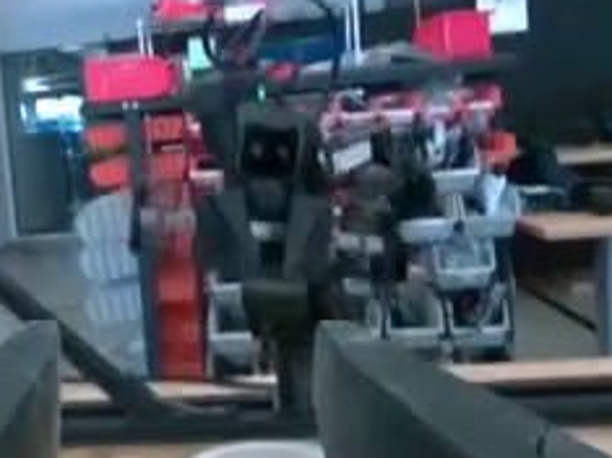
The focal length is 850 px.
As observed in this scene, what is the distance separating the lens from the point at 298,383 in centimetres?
74.6

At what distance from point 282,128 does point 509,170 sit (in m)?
2.050

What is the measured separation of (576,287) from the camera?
423.6 cm

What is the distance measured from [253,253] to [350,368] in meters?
0.482

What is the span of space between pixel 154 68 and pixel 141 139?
0.244 meters

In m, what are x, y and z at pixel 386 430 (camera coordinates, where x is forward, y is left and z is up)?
(0.089, -0.007, -0.020)

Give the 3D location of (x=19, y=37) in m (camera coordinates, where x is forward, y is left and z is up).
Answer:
(4.846, 1.717, 1.164)

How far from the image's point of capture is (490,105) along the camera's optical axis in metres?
2.295

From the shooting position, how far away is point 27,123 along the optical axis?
4883 mm

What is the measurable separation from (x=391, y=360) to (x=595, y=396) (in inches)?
29.00

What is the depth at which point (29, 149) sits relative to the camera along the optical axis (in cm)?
489.9

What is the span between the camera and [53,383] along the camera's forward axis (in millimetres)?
89

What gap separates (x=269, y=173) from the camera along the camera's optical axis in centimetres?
61.5

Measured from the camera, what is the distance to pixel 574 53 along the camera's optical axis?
4826 millimetres

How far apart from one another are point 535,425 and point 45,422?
48 mm

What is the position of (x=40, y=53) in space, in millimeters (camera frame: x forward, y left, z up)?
(4874, 1592, 1067)

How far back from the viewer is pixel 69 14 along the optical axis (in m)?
4.898
